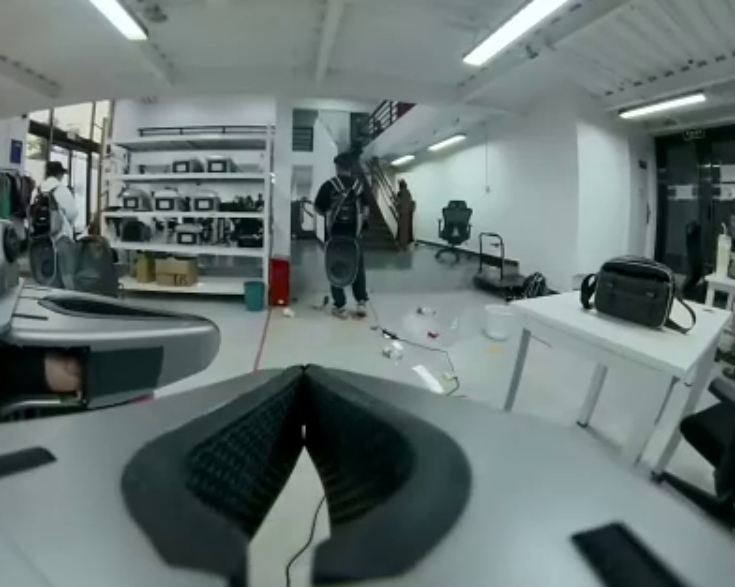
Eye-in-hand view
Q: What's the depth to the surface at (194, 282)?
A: Looks like 9.2 feet.
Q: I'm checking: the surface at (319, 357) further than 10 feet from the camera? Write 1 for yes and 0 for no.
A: 0
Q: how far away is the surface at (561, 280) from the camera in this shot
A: Maybe 12.1 feet.
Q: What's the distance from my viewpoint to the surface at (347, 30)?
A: The camera is 6.6 feet from the surface at (347, 30).
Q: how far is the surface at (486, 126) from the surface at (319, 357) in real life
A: Somewhere around 16.1 feet.
